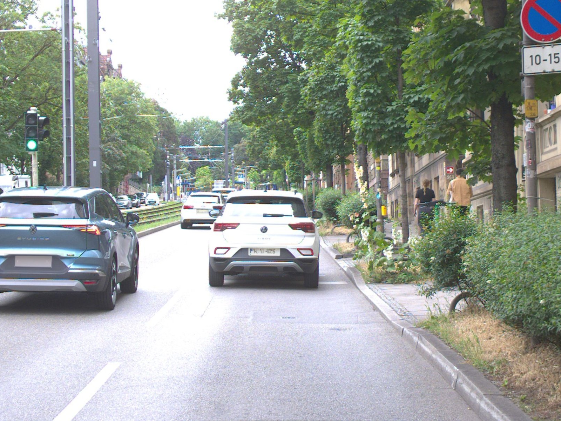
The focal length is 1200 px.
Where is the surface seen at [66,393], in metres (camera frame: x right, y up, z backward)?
(-1.61, -1.37, -9.04)

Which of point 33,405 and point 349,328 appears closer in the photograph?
point 33,405

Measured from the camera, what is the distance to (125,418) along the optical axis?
26.8ft

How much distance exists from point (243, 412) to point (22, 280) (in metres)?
6.26

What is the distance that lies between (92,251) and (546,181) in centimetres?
1154

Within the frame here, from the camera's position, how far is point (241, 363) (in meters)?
10.8

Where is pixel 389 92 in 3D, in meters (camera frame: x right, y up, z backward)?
(1.85, 1.99, -20.30)

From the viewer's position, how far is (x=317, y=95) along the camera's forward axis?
3799 cm

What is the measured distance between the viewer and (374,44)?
20.3 metres

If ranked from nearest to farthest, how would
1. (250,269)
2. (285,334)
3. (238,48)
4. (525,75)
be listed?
(525,75), (285,334), (250,269), (238,48)

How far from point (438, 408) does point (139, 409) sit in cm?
213

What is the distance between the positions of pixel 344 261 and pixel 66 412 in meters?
18.0

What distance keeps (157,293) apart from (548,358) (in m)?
10.0

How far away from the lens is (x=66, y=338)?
491 inches

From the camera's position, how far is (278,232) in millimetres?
18135

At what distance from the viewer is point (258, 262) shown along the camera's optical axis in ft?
59.7

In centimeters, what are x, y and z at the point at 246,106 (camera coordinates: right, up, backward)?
(-129, 394, -4575)

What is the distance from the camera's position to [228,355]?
447 inches

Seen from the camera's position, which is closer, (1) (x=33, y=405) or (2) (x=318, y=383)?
(1) (x=33, y=405)

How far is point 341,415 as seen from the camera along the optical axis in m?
8.45

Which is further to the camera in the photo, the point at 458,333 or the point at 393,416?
the point at 458,333

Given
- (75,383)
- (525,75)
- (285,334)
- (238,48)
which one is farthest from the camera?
(238,48)

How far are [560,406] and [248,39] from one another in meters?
37.7
